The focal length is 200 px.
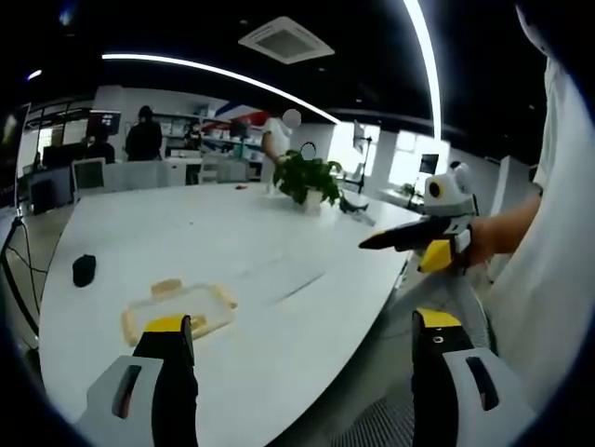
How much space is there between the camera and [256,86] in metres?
4.069

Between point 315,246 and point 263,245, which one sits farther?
point 315,246

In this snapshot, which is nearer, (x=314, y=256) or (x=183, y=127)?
(x=314, y=256)

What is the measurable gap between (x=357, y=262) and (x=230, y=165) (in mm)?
2640

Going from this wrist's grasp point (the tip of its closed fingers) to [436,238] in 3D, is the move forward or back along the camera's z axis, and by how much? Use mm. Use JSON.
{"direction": "forward", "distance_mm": 70}

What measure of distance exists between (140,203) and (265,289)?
2.354ft

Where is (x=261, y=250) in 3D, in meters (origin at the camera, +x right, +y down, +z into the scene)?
(-0.109, 0.071, 0.520)

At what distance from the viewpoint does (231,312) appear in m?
0.293

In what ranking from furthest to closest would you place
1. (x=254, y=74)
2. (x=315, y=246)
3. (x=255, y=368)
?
(x=254, y=74)
(x=315, y=246)
(x=255, y=368)

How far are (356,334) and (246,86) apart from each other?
18.177 feet

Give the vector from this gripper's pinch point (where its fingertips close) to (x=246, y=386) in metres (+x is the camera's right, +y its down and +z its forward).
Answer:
(-0.066, 0.150, 0.051)

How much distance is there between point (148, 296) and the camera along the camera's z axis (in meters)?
0.256

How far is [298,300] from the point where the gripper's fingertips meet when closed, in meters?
0.259

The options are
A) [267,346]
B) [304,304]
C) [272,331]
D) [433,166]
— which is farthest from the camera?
[433,166]

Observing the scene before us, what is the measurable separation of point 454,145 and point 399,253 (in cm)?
550.2

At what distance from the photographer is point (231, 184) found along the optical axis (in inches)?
50.17

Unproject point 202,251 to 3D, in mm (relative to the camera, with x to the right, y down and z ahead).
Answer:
(-250, 68, 444)

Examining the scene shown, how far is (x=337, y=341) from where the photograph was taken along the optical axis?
0.278 metres

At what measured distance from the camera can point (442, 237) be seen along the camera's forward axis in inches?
7.48

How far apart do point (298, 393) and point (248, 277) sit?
26.6 centimetres

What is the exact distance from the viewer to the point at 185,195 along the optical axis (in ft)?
2.878

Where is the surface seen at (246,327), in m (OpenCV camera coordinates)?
(-0.088, 0.162, 0.273)

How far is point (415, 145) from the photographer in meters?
4.540

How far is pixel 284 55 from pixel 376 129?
3.828m

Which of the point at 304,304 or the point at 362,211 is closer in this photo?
the point at 304,304

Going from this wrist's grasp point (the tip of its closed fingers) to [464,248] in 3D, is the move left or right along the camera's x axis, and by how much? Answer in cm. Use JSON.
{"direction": "right", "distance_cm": 20.1}

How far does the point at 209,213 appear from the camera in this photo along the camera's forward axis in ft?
2.292
